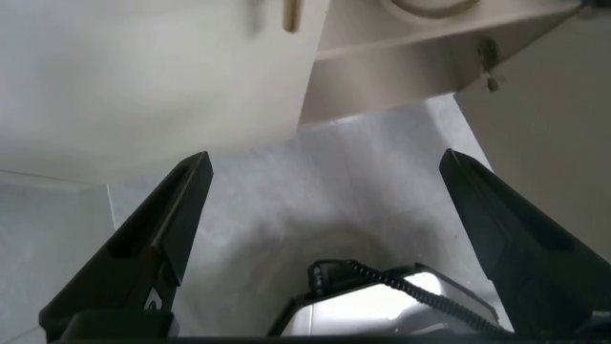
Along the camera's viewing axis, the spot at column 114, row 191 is 27.3 inches out.
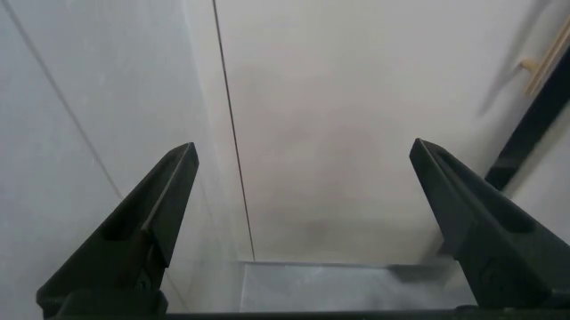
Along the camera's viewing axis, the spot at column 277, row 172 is 24.1 inches out.
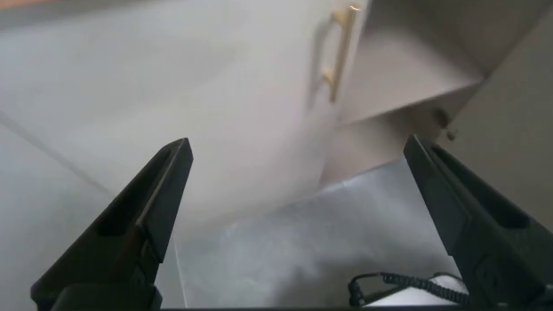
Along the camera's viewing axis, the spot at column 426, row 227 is 39.3 inches out.
